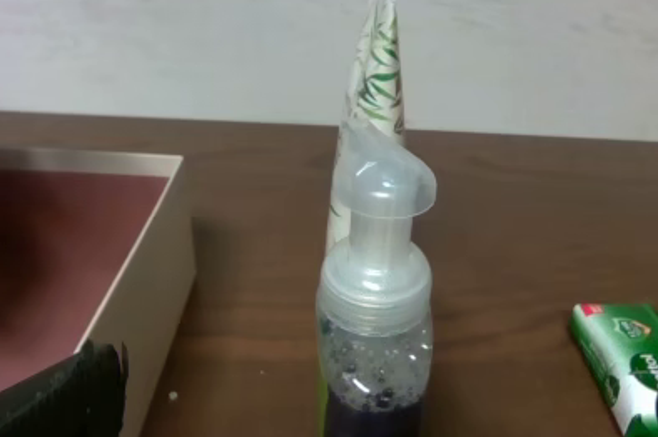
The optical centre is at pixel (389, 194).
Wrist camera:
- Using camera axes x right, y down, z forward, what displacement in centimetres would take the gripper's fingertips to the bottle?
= (-0.5, 0.0, 8.9)
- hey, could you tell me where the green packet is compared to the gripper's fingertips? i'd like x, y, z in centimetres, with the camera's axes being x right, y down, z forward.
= (13.9, 5.1, 22.3)
